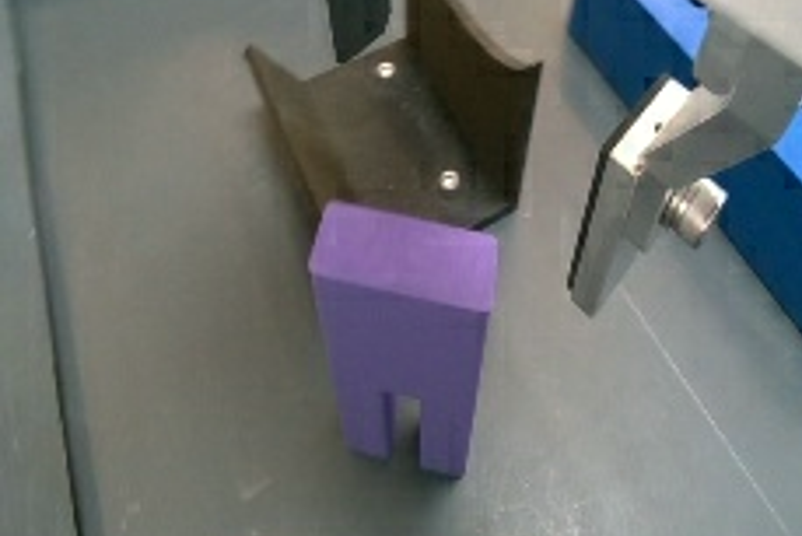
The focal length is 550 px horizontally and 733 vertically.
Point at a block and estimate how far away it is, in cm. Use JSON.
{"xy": [408, 306], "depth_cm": 15.5}
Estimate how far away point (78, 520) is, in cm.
21.7
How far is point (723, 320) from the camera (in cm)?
27.0
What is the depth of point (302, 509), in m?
0.222
